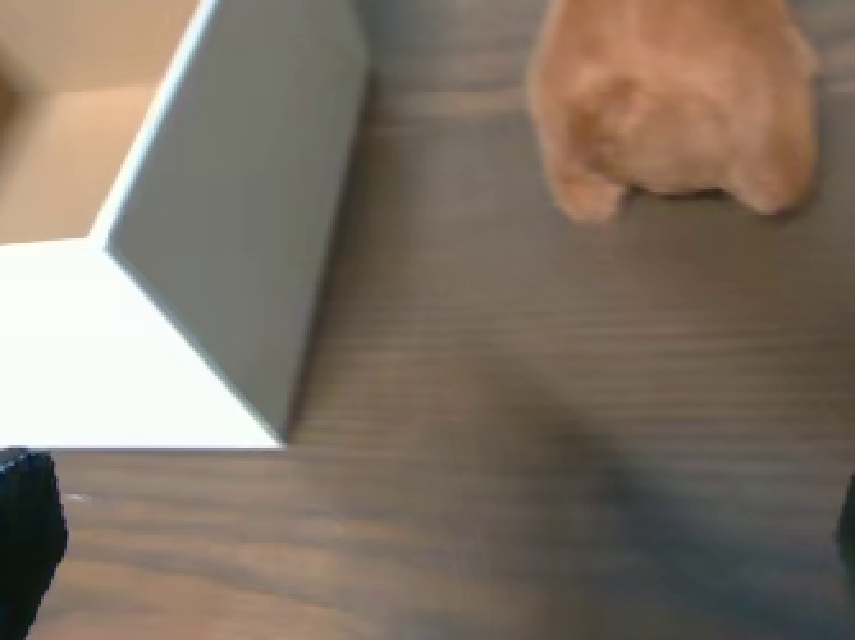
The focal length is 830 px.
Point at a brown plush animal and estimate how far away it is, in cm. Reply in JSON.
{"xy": [674, 57], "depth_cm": 22.6}
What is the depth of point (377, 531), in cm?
23.0
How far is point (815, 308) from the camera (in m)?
0.242
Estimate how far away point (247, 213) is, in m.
0.242
